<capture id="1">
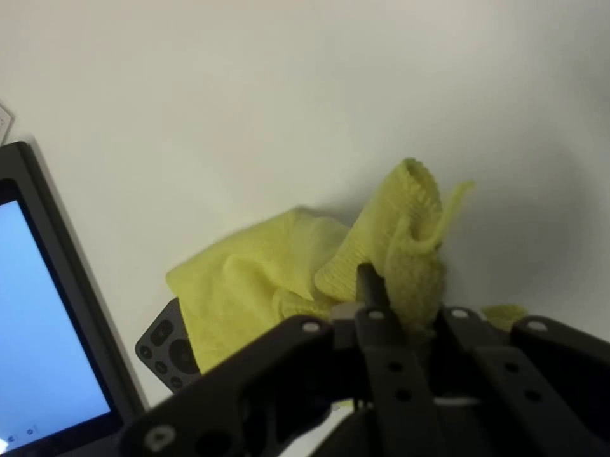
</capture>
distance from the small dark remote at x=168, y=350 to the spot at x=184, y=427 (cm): 32
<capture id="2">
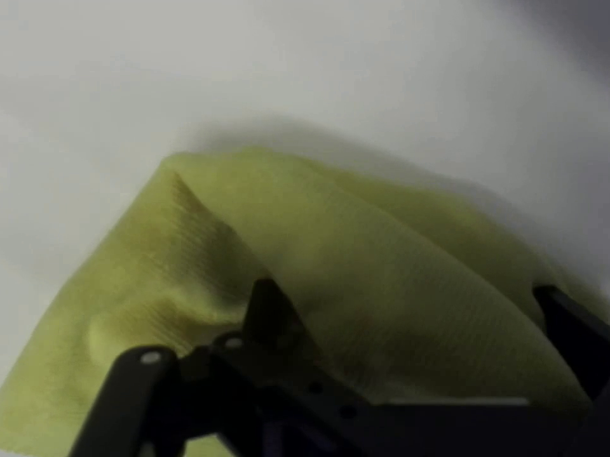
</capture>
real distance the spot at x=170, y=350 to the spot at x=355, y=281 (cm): 5
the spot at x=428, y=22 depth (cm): 14
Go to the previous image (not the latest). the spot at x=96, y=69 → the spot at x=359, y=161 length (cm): 22
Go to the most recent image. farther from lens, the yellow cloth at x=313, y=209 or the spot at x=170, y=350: yellow cloth at x=313, y=209
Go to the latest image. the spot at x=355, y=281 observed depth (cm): 13
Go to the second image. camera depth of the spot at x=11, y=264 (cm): 16
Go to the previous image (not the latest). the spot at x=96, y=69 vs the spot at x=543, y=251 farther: spot at x=96, y=69
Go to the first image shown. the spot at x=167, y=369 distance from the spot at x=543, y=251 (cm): 30
